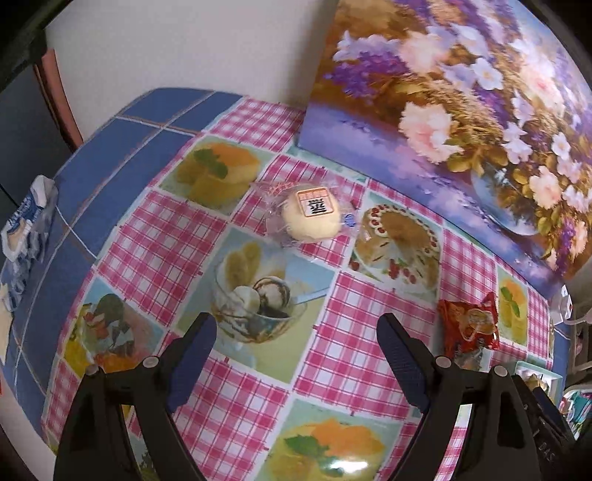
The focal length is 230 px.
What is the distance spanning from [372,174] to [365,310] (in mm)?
180

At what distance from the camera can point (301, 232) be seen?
0.673 feet

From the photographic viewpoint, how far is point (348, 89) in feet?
0.697

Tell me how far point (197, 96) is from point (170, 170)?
0.231 m

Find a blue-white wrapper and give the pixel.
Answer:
(26, 226)

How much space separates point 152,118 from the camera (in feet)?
1.018

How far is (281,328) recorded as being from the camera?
0.194 m

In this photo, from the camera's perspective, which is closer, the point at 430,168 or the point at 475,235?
the point at 430,168

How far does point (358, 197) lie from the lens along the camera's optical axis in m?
0.266

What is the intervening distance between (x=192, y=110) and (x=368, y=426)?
1.711 feet

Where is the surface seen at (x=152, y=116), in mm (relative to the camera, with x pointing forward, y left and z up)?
(314, 273, 264)

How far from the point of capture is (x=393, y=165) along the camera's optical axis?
258 millimetres

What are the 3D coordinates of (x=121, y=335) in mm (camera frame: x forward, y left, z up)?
(167, 173, -81)

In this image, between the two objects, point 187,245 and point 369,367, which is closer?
point 369,367

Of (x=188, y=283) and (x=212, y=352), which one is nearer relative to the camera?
(x=212, y=352)

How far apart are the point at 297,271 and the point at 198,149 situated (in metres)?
0.223

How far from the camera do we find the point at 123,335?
0.167 meters

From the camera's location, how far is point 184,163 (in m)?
0.264
